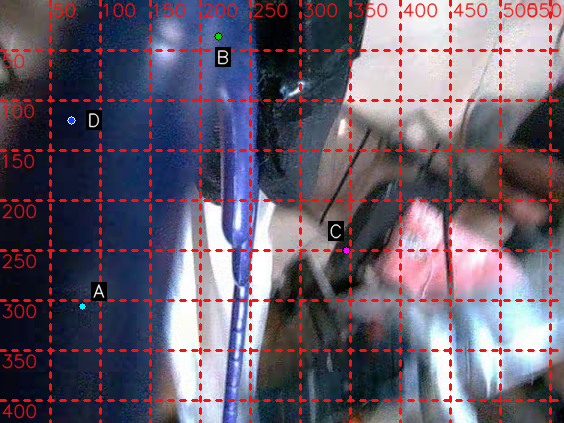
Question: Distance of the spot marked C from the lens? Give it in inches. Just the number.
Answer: 36.0

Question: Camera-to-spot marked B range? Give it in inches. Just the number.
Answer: 2.4

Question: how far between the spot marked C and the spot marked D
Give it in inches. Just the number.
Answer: 34.7

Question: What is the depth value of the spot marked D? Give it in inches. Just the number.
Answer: 2.4

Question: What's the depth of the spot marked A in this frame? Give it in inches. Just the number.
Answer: 3.0

